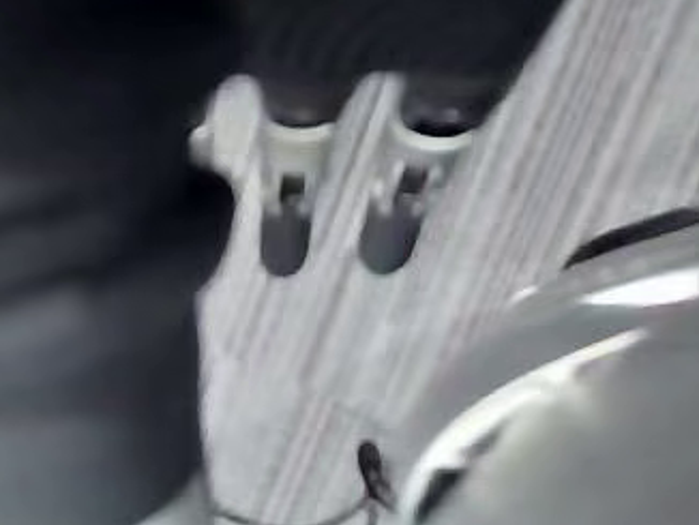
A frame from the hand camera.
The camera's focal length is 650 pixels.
Find the distance between the spot at pixel (487, 181) and the camera.
Options: 33.7 cm | 71.5 cm
71.5 cm
Find the distance between the spot at pixel (650, 457) and the camera.
Options: 9.6 cm | 15.2 cm | 24.2 cm
9.6 cm
Find the distance between the spot at pixel (693, 472) and the camera.
Options: 9.0 cm | 13.9 cm | 21.5 cm
9.0 cm
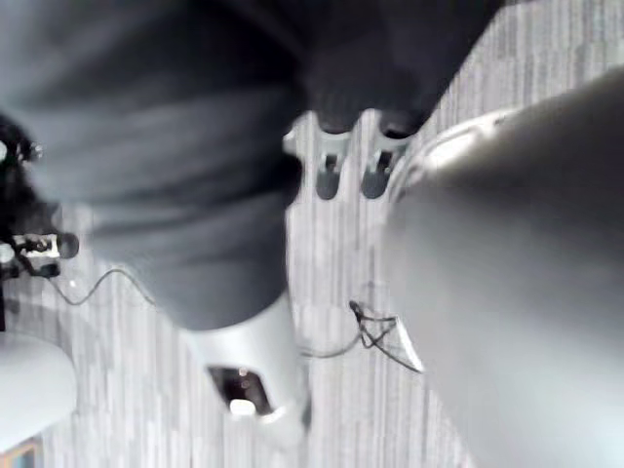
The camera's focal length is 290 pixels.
Find the distance between the spot at pixel (610, 194) and the camera.
Options: 5.7 cm | 10.3 cm | 3.1 cm
5.7 cm
Find the distance between the spot at pixel (331, 90) and the camera.
Options: 4.5 cm | 9.0 cm
9.0 cm
Find the distance between the spot at pixel (466, 203) and the camera.
Options: 0.9 cm | 1.9 cm | 4.1 cm | 8.9 cm
8.9 cm
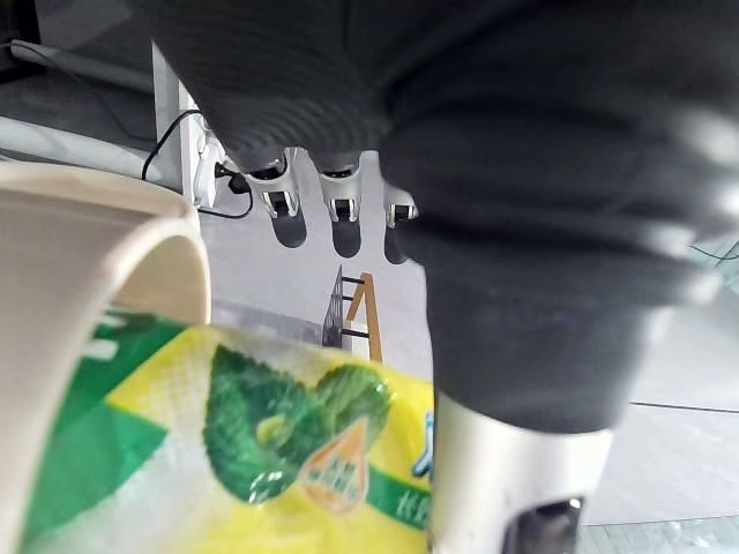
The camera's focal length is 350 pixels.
Find the distance between the spot at pixel (50, 449) and the camera.
Options: 14.2 cm | 6.4 cm | 2.9 cm
6.4 cm
Find the distance between the spot at pixel (38, 464) and the camera.
Options: 6.4 cm | 3.6 cm
6.4 cm
Find the distance between the spot at pixel (155, 152) and the camera.
Options: 41.6 cm | 63.5 cm
63.5 cm
